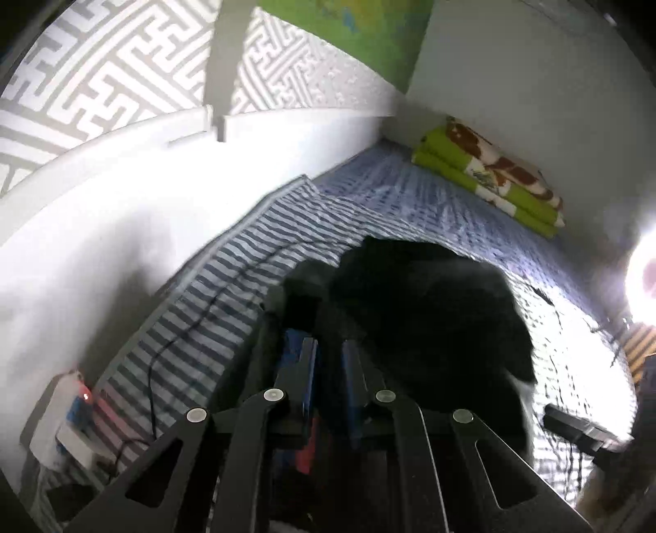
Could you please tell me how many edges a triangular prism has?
Nine edges.
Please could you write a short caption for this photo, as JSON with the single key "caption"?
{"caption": "A gripper reaches towards a dark bundle of fabric in a bedroom."}
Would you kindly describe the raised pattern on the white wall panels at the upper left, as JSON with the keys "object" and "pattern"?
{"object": "wall panels", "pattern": "maze-like geometric lines"}
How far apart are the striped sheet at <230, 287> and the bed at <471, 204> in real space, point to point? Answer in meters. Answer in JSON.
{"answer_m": 1.061}
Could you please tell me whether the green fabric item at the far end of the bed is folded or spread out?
It is folded into a neat stack.
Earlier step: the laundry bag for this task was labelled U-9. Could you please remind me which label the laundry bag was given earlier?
It was U-9.
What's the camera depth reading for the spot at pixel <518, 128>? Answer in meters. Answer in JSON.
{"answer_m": 0.980}
